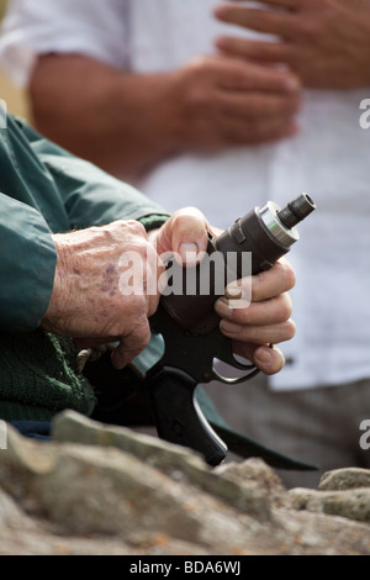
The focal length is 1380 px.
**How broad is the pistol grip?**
35 mm

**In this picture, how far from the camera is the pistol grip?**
1028 mm

